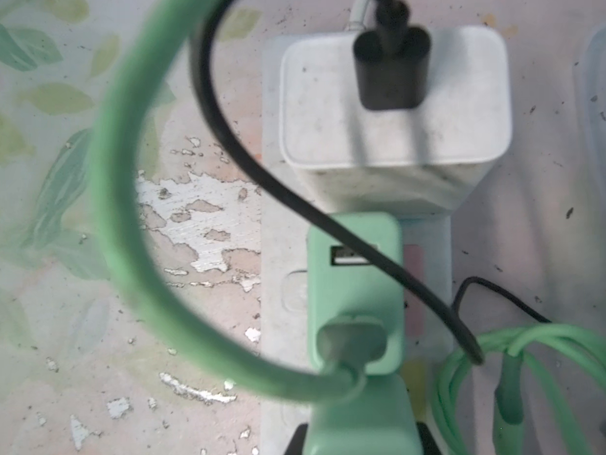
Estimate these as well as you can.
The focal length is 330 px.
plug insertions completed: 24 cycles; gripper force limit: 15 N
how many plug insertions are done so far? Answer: 24 cycles
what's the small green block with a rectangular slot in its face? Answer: It's a USB charger adapter.
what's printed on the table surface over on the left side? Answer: It has a faded pattern of green leaves.
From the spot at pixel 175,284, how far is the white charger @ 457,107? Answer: 0.156 metres
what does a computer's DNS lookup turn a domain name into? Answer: An IP address
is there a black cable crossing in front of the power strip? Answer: Yes, there is.
